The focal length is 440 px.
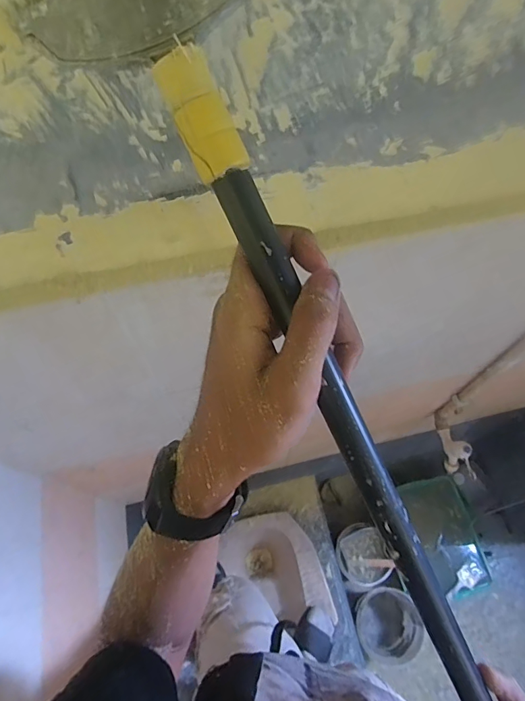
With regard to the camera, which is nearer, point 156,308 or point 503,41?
point 503,41

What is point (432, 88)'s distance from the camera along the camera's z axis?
0.271 metres

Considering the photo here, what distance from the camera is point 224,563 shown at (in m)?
1.453

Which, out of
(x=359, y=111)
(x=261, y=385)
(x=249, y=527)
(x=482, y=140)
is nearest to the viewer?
(x=261, y=385)

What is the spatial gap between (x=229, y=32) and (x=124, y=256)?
0.176 metres

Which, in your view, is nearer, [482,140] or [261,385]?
[261,385]

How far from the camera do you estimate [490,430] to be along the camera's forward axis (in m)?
1.610

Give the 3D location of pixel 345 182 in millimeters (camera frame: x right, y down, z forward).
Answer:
(62, -126, 327)

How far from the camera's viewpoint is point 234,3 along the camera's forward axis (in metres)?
0.182

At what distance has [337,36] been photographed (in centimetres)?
23.0

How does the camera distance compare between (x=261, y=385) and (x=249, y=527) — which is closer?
(x=261, y=385)

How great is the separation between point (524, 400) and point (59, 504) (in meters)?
1.222

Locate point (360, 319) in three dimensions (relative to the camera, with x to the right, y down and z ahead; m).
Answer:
(0.218, -0.069, 0.975)

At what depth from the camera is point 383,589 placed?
148.8cm

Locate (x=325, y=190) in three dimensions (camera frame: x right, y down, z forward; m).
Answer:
(0.048, -0.121, 0.330)

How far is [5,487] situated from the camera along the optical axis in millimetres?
663

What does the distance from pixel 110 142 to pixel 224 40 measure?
3.36 inches

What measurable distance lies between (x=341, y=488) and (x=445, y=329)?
1.052m

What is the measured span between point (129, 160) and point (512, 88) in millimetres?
251

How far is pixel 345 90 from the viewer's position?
0.260 metres

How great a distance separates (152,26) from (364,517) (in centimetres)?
178.8

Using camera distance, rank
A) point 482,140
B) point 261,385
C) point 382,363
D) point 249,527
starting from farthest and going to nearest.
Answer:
1. point 249,527
2. point 382,363
3. point 482,140
4. point 261,385

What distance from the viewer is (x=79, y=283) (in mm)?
354
